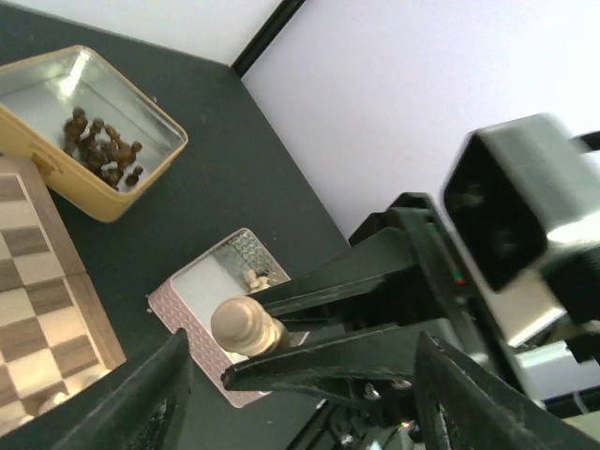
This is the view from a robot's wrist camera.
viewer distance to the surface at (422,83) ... 0.75 metres
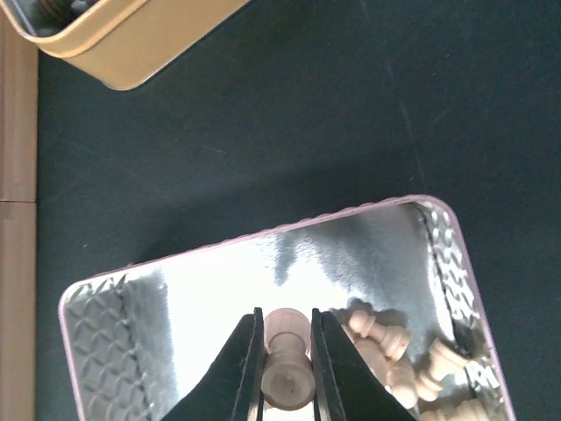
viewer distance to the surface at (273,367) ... 0.08 metres
